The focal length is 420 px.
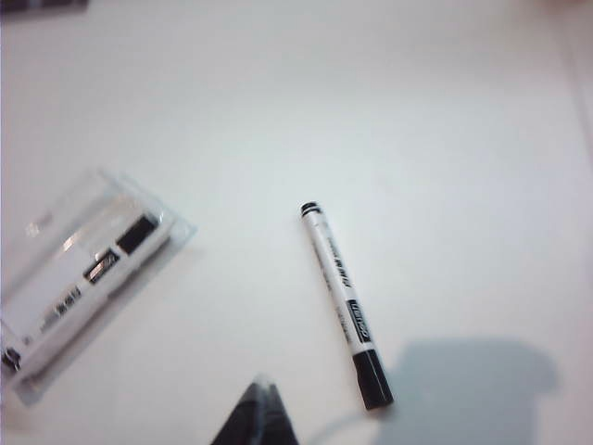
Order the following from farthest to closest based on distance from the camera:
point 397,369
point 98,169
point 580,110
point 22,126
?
point 22,126 → point 98,169 → point 580,110 → point 397,369

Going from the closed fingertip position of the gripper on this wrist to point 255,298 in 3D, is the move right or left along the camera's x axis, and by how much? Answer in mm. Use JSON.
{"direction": "left", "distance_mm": 24}

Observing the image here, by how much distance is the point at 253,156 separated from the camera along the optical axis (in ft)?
1.19

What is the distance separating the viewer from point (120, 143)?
1.326 feet

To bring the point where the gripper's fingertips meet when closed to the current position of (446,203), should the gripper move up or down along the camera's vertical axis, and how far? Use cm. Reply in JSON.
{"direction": "up", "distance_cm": 5.0}

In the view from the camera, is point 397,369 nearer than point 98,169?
Yes

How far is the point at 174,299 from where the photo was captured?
0.31m

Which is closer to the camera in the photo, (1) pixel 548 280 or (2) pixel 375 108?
(1) pixel 548 280

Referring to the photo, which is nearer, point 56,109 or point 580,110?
point 580,110

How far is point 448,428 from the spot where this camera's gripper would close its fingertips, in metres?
0.19

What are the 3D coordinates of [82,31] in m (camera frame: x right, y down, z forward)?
(-0.269, -0.232, 0.518)

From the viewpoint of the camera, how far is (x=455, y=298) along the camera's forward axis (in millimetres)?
270

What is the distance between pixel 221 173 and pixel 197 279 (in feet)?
0.31

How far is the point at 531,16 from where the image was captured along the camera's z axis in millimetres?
375

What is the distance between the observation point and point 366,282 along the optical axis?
0.29 meters

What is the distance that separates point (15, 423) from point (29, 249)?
0.460 feet

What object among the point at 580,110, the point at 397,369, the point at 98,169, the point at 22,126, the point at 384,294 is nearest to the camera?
the point at 397,369

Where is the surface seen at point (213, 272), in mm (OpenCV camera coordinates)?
(-66, 38, 315)

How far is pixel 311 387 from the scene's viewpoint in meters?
0.26

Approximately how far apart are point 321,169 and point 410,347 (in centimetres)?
15.3

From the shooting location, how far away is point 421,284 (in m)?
0.28

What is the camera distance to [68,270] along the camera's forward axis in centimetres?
34.3

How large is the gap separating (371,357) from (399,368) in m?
0.02

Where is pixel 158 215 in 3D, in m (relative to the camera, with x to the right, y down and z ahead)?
(-0.119, -0.005, 0.351)

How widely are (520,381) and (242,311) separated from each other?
177 millimetres

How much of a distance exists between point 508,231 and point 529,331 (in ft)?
0.22

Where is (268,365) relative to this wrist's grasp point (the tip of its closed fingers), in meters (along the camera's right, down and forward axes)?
(-0.013, 0.057, 0.179)
